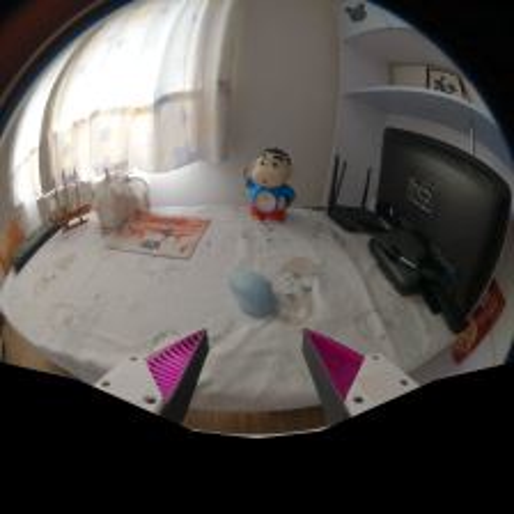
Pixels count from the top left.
[INFO] the mouse at (253, 294) real width: 62 millimeters
